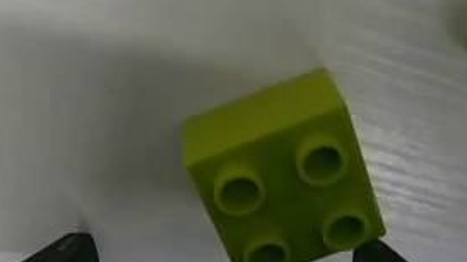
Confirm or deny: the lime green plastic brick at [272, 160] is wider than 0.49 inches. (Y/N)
Y
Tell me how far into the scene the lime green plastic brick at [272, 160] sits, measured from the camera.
4.8 inches
